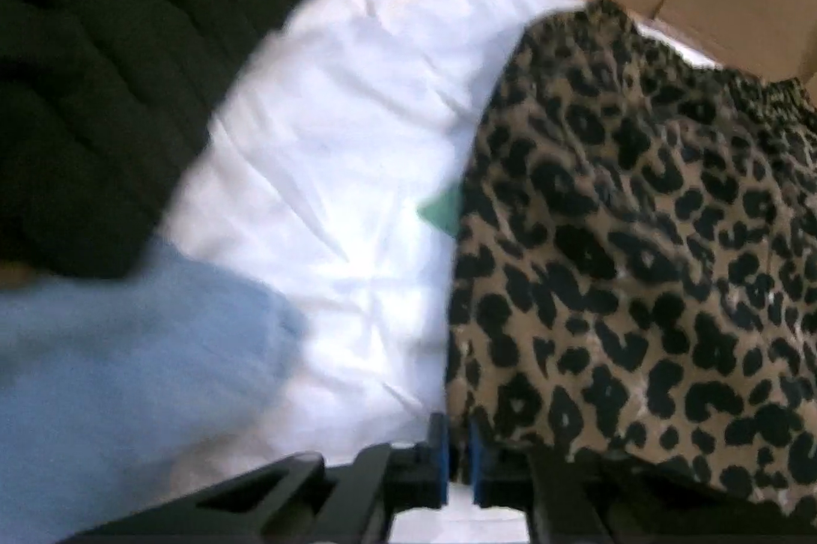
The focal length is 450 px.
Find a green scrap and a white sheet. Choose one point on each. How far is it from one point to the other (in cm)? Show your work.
Green scrap: pixel (441, 209), depth ≈ 19.6 cm
White sheet: pixel (339, 185), depth ≈ 18.8 cm
Difference across the image ≈ 4.6 cm
Depth difference = 19.6 − 18.8 = 0.8 cm
Distance = √(difference across the image² + depth difference²) = √(4.6² + 0.8²) = 4.7 cm
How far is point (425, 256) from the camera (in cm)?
18.6
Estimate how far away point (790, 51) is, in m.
0.311
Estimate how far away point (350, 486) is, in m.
0.075
